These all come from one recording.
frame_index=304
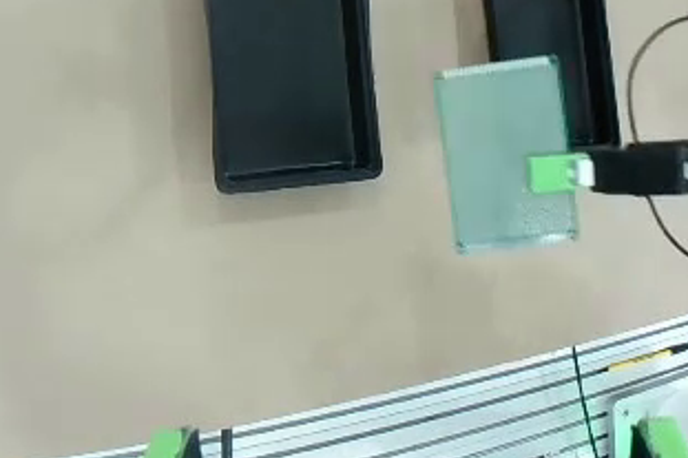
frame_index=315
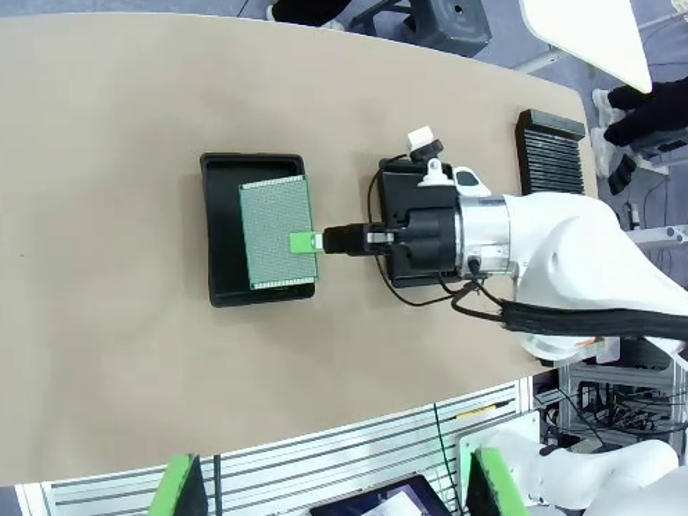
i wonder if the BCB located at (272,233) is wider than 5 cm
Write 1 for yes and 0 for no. 1
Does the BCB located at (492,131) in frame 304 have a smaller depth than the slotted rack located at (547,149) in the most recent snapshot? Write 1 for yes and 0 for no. 1
